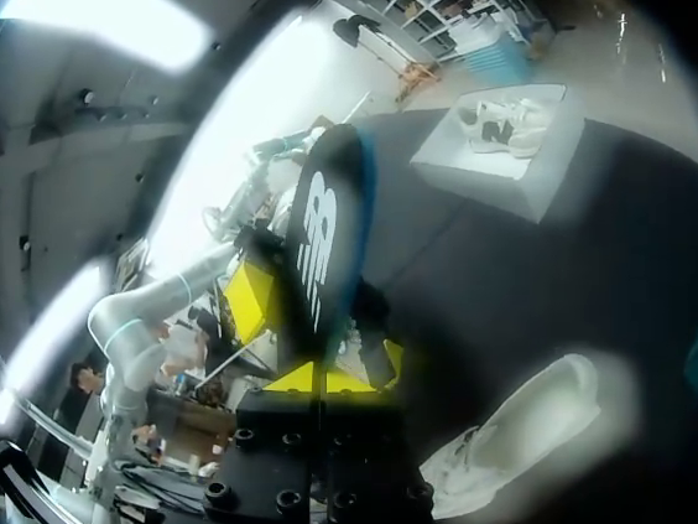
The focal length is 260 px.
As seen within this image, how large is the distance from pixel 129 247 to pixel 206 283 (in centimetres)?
464.5

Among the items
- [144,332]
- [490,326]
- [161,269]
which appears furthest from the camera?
[161,269]

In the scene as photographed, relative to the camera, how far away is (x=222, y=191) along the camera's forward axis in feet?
13.554

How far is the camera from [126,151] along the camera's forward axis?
109.10 inches

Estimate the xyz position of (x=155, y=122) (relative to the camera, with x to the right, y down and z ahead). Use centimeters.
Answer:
(-265.3, -202.0, 252.4)

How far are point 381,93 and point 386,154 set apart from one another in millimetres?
3812

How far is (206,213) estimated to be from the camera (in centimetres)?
174.7

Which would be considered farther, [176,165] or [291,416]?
[176,165]

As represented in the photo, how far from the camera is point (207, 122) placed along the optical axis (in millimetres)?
3543

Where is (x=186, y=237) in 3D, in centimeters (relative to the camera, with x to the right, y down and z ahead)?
(-311.2, -49.9, 431.7)

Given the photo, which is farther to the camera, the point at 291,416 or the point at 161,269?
the point at 161,269

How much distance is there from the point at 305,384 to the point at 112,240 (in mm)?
5532

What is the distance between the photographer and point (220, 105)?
3474mm

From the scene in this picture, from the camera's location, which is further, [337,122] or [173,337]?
[337,122]

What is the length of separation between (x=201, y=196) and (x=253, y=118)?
1682mm

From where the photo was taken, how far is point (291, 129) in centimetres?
391.7

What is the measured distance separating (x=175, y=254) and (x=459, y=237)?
5352 mm

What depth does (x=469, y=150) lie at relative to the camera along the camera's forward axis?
0.602 metres

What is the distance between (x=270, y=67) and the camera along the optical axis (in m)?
3.348

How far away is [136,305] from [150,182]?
490.8cm

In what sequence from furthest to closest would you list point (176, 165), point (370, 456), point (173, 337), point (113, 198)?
point (176, 165), point (113, 198), point (173, 337), point (370, 456)

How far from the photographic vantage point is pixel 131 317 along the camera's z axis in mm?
383

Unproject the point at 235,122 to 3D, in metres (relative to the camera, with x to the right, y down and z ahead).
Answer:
(-1.851, -2.392, 3.659)
